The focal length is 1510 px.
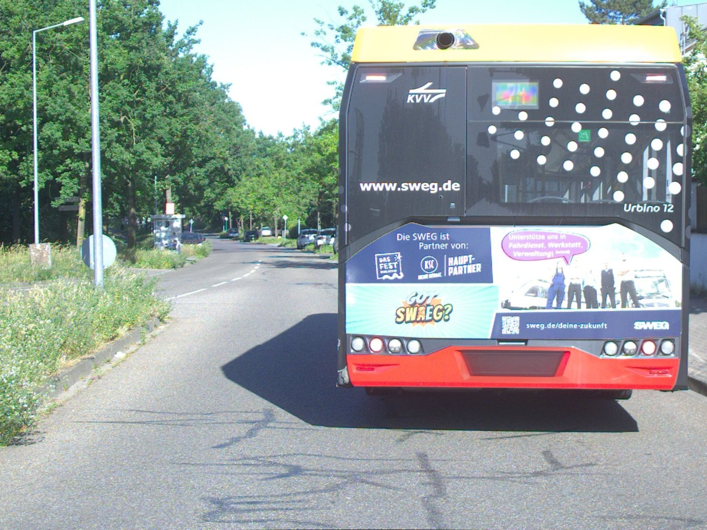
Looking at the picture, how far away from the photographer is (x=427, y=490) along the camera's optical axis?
355 inches

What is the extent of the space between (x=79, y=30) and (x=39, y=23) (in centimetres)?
265

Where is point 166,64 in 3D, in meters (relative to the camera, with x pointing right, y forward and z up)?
(-6.92, 56.18, 7.40)

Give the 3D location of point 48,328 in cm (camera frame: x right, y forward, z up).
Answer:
(-281, 1393, -58)

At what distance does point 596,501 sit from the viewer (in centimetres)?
877

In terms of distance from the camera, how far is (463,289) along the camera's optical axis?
1059 centimetres

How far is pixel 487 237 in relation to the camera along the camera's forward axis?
34.7 feet

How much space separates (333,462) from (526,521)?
218cm

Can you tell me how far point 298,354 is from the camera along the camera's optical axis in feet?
61.0

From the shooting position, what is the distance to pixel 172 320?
23.8 m

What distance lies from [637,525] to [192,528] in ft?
7.82

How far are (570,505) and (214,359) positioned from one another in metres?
9.71

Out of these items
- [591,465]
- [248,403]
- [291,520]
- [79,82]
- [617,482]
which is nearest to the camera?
[291,520]

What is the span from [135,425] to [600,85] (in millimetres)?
4423

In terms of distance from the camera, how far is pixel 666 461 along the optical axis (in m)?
10.3

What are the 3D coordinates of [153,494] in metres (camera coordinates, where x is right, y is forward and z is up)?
(-1.18, 8.95, -1.35)

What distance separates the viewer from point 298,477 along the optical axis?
9640 millimetres

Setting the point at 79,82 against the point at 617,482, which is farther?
the point at 79,82

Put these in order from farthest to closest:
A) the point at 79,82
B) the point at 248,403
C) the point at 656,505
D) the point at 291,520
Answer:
1. the point at 79,82
2. the point at 248,403
3. the point at 656,505
4. the point at 291,520

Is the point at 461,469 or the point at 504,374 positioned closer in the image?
the point at 461,469

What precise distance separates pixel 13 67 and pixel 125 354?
4727cm

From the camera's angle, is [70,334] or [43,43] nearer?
[70,334]

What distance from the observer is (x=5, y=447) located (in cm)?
930
